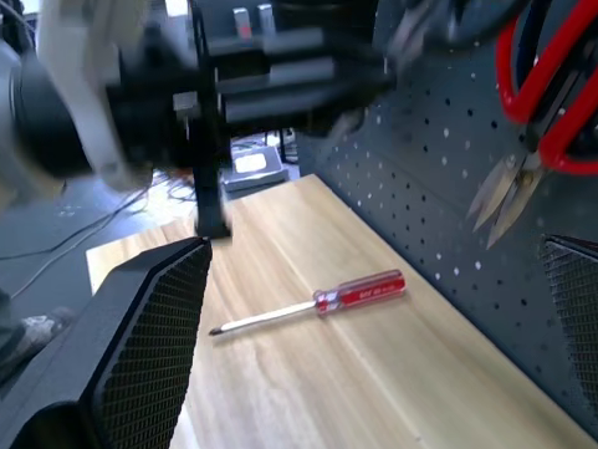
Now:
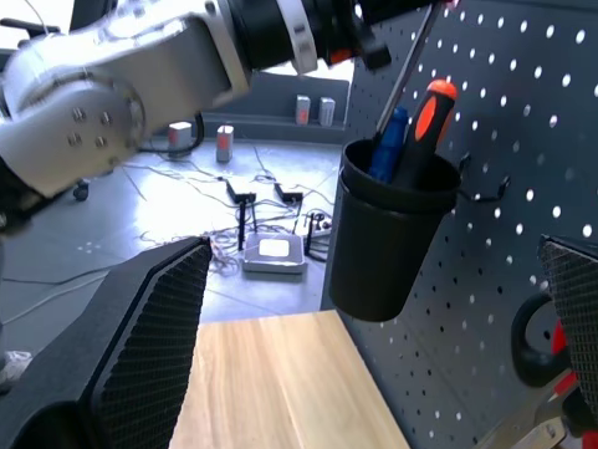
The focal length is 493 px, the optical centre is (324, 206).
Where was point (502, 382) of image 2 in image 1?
[469, 156]
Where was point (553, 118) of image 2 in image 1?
out of view
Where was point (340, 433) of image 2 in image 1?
[340, 268]
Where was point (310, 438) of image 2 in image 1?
[313, 278]
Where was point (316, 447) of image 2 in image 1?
[321, 283]
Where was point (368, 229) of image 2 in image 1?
hidden
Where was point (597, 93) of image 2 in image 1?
out of view
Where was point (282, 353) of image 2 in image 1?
[271, 220]
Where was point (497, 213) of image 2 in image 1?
out of view
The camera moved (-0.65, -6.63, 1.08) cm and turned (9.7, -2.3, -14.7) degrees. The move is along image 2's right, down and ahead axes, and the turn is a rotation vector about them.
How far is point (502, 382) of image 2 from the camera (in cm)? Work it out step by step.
In image 1: (469, 156)
Lens distortion: small
Corrected for the turn = (469, 156) rotated by (-9.7, 2.3, 14.7) degrees = (489, 280)
Shift in y = 280 − 382 = -102 px
Pixels from centre = 280 − 206 = 74 px
Depth = (focal length × move down − pixels from centre × move ahead) / shift = (493 × (-6.63) − 74 × 1.08) / (-102) = (-3268.59 − 79.92) / (-102) = -3348.51 / (-102) = 32.8 cm
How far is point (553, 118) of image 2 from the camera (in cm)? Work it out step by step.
In image 1: out of view, so can't triangulate
Depth ≈ 28.0 cm
